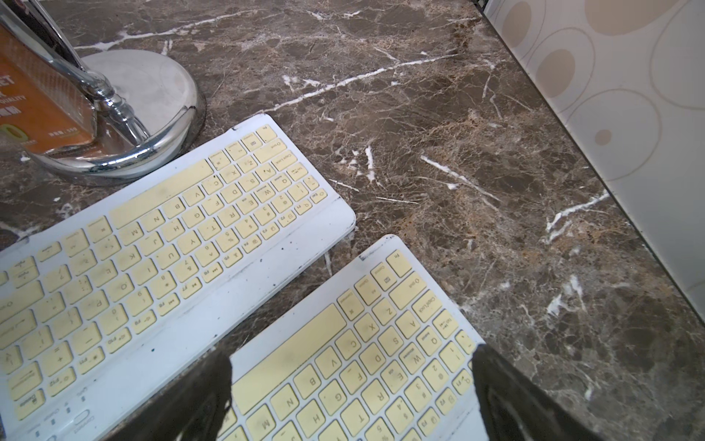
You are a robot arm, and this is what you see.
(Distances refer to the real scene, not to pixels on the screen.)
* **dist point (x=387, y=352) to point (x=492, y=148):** 22.0 centimeters.
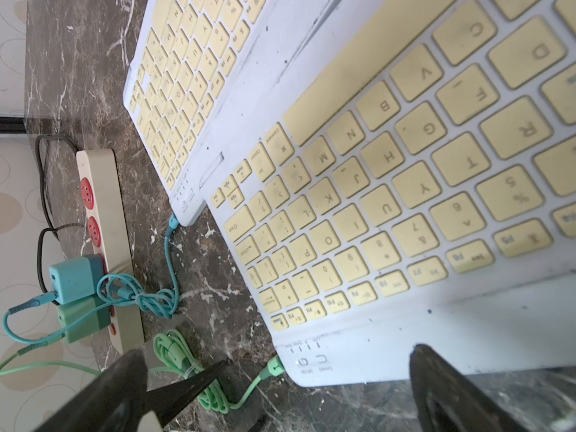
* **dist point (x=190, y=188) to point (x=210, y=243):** 4.5 centimeters.
